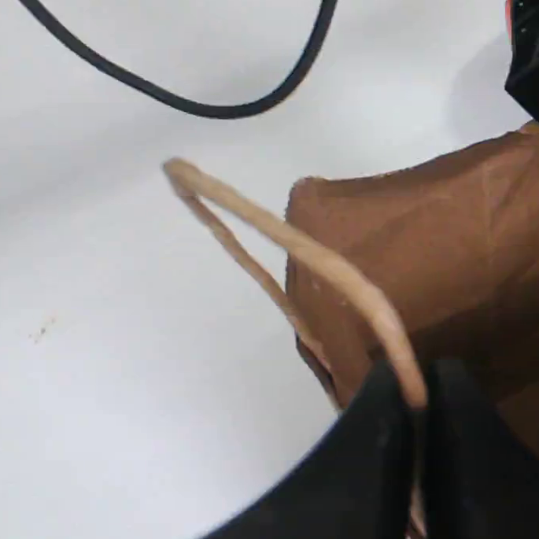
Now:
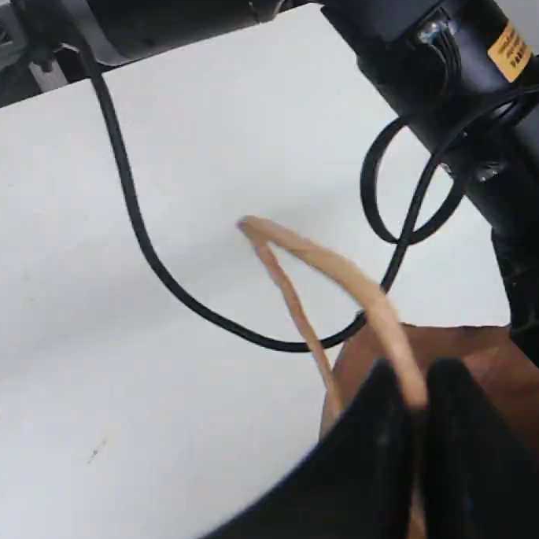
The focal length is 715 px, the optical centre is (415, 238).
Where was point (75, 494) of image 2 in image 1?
[22, 370]
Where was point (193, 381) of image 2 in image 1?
[152, 250]
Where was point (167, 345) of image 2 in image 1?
[122, 213]
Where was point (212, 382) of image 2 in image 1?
[173, 251]
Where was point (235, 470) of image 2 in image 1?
[199, 343]
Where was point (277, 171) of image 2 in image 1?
[244, 27]
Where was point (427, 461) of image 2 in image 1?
on the gripper
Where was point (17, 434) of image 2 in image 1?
out of view
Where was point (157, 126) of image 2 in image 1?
out of view
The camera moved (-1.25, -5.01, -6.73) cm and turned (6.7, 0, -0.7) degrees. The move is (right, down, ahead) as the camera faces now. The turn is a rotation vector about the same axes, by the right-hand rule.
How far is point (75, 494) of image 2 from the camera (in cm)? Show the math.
Same point in image 1: (22, 370)
Lens distortion: small
Without the rotation = (22, 370) rotated by (-6.7, 0, 0.7) degrees = (9, 454)
Disparity in x = 9 - 75 = -66 px
Pixels from centre = 9 - 415 = -406 px
Depth = (focal length * move right - pixels from centre * move ahead) / disparity = (715 * (-1.25) - (-406) * (-6.73)) / (-66) = (-893.75 - 2732.38) / (-66) = -3626.13 / (-66) = 54.9 cm
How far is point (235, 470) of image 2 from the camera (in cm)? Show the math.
Same point in image 1: (199, 343)
Lens distortion: small
Without the rotation = (199, 343) rotated by (-6.7, 0, 0.7) degrees = (192, 428)
Disparity in x = 192 - 235 = -43 px
Pixels from centre = 192 - 415 = -223 px
Depth = (focal length * move right - pixels from centre * move ahead) / disparity = (715 * (-1.25) - (-223) * (-6.73)) / (-43) = (-893.75 - 1500.79) / (-43) = -2394.54 / (-43) = 55.7 cm
